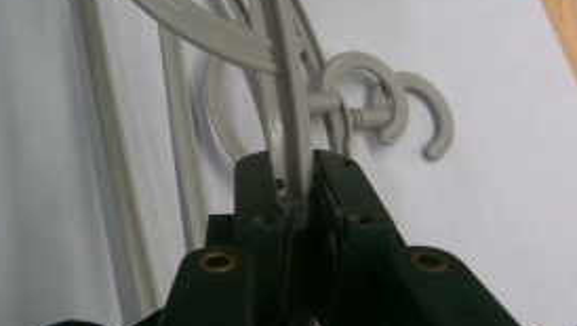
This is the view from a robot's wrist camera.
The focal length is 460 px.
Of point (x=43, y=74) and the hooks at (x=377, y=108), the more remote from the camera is the hooks at (x=377, y=108).
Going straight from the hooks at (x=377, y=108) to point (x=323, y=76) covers 4 cm.
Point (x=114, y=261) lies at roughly 21 cm from the camera.
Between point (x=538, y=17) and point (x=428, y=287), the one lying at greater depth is point (x=538, y=17).
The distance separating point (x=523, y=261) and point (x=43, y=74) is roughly 31 cm.
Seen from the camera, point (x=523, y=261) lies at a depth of 31 cm.
